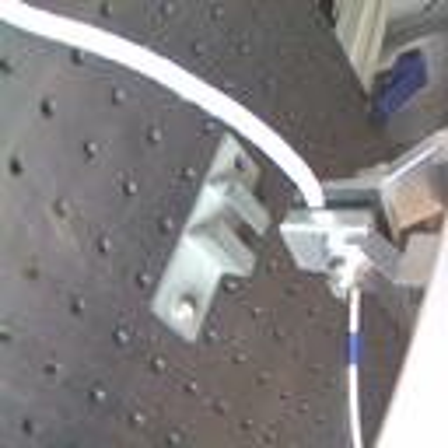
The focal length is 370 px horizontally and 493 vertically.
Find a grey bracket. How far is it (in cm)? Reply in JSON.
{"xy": [208, 246], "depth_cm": 19.0}
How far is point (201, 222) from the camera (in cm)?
20.1
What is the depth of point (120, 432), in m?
0.176
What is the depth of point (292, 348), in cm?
25.1
